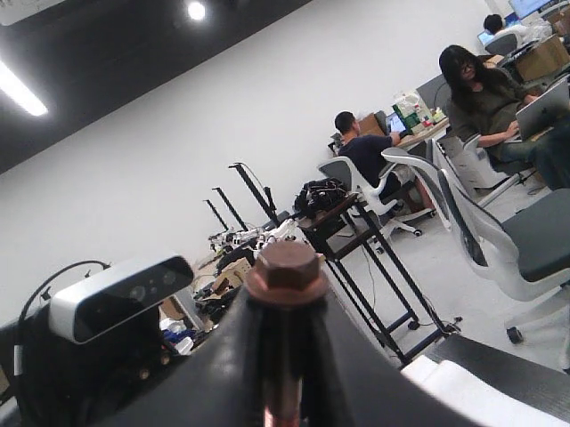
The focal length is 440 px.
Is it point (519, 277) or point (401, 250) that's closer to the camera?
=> point (519, 277)
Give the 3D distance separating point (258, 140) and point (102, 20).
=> roughly 1.94m
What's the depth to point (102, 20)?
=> The camera is 4.29m from point (102, 20).
